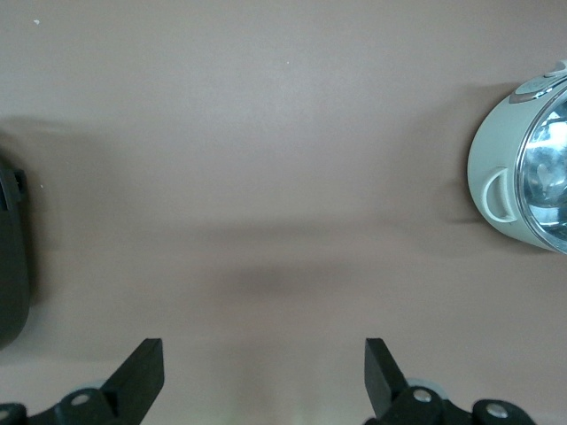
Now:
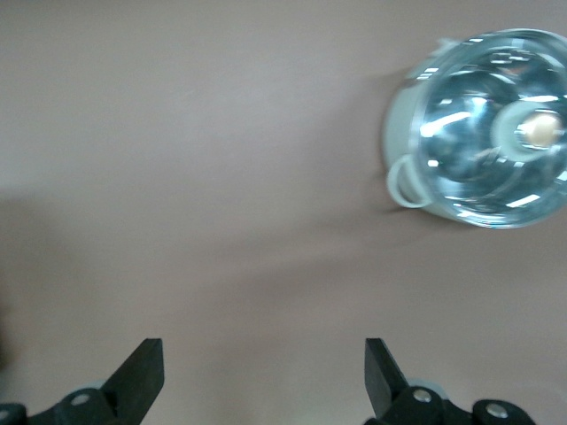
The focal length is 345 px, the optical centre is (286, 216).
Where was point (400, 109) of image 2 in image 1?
[499, 122]
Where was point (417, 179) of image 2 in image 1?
[508, 194]
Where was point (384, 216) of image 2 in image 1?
[449, 225]
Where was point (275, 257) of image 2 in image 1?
[334, 244]
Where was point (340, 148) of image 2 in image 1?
[422, 149]
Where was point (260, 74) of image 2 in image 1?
[361, 59]
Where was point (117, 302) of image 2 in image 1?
[166, 258]
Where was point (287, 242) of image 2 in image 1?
[349, 231]
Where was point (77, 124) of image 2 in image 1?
[166, 71]
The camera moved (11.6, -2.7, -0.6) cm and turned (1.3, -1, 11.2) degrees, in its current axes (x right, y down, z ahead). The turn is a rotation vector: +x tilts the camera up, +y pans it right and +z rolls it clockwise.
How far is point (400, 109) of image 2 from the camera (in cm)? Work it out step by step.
In image 1: (499, 122)
Lens distortion: small
With the camera's turn undone = (499, 122) rotated by (-1.3, 1, -11.2) degrees = (484, 89)
Disparity in x = 484 - 400 = 84 px
Pixels from centre = 484 - 286 = 198 px
Depth = (focal length * move right - pixels from centre * move ahead) / disparity = (345 * 11.6 - 198 * (-0.6)) / 84 = (4002 - (-118.8)) / 84 = 4120.8 / 84 = 49.1 cm
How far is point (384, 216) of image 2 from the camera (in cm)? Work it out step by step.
In image 1: (449, 225)
Lens distortion: small
With the camera's turn undone = (449, 225) rotated by (-1.3, 1, -11.2) degrees = (456, 200)
Disparity in x = 456 - 384 = 72 px
Pixels from centre = 456 - 286 = 170 px
Depth = (focal length * move right - pixels from centre * move ahead) / disparity = (345 * 11.6 - 170 * (-0.6)) / 72 = (4002 - (-102)) / 72 = 4104 / 72 = 57.0 cm
